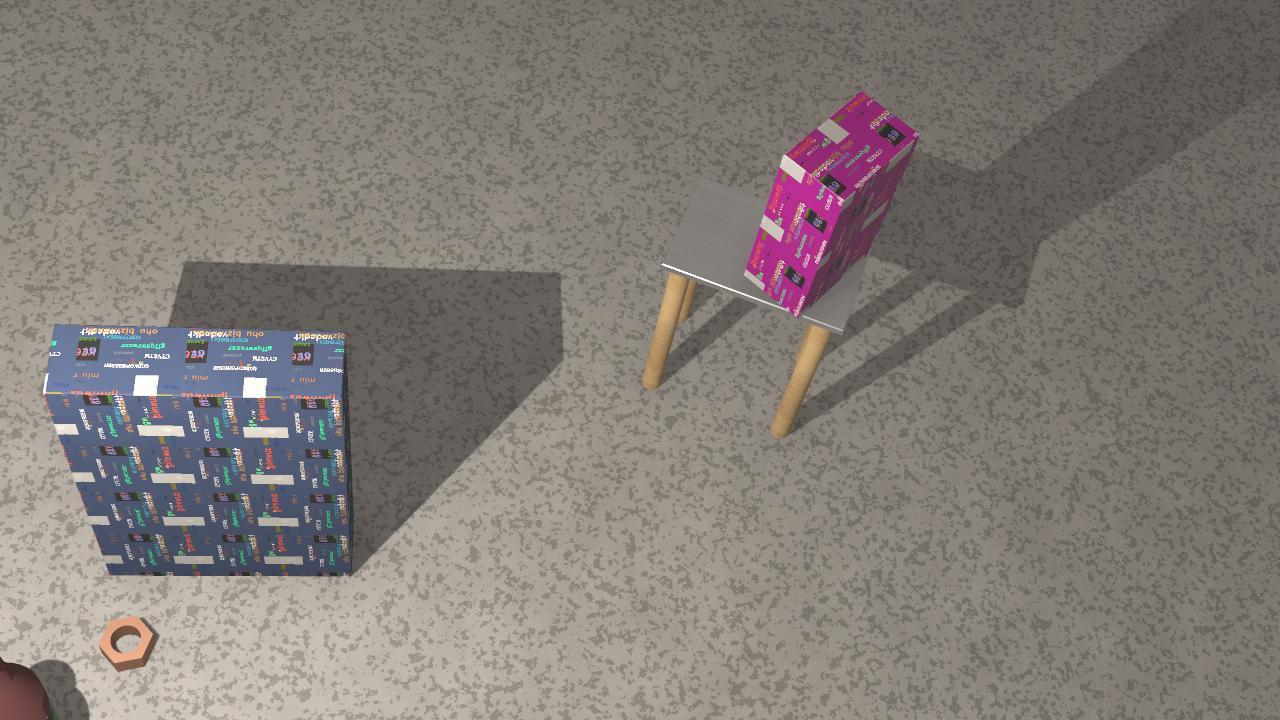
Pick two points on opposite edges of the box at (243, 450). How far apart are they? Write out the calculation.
True size ~ 21.1 cm
Endpoints: (64, 450), (350, 450)
Size in the image = 350 - 64 = 286 px
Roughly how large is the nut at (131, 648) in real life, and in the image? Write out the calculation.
True size ~ 4.8 cm
Endpoints: (109, 623), (145, 664)
Size in the image = sqrt((145 - 109)**2 + (664 - 623)**2) = 55 px
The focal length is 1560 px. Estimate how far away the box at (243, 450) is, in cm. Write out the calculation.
Depth = focal length * true size / size in the image = 1560 * 21.1 / 286 = 115.1 cm
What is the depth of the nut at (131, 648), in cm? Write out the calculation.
Depth = focal length * true size / size in the image = 1560 * 4.8 / 55 = 136.1 cm
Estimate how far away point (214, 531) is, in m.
1.297
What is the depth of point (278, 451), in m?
1.187
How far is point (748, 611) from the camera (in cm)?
142.3
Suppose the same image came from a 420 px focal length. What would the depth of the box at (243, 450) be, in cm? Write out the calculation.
Depth = focal length * true size / size in the image = 420 * 21.1 / 286 = 31.0 cm
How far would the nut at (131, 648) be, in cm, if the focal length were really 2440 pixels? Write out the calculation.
Depth = focal length * true size / size in the image = 2440 * 4.8 / 55 = 212.9 cm
